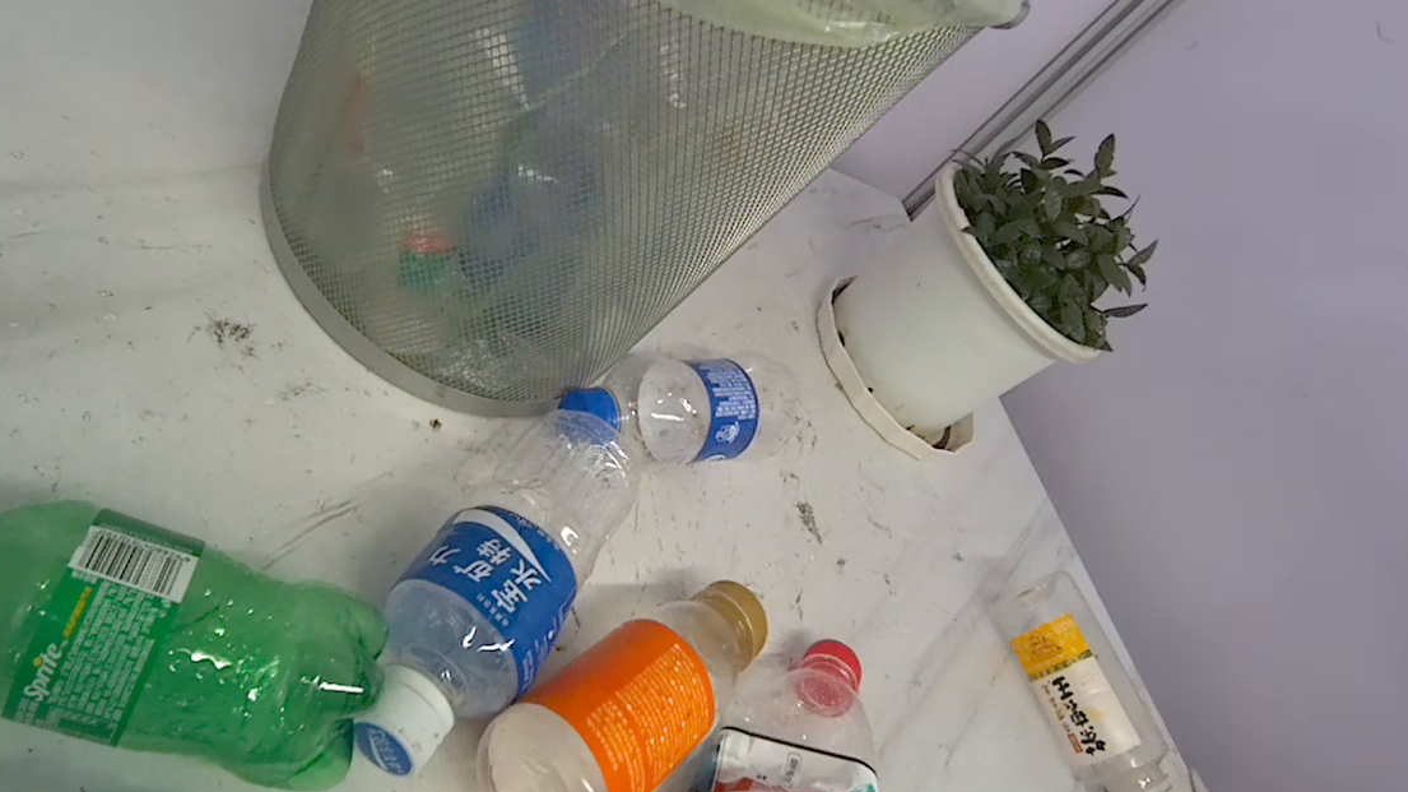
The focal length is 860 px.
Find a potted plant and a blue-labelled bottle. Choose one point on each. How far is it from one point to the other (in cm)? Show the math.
Potted plant: pixel (980, 305), depth ~ 59.3 cm
Blue-labelled bottle: pixel (487, 592), depth ~ 31.9 cm
Offset in the image plane ~ 31.6 cm
Depth offset = 59.3 - 31.9 = 27.4 cm
Total distance = sqrt(offset in the image plane**2 + depth offset**2) = sqrt(31.6**2 + 27.4**2) = 41.8 cm
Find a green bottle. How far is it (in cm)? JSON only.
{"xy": [114, 634], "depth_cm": 24.6}
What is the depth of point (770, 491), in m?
0.55
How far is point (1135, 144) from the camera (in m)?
0.83
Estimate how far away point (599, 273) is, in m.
0.37
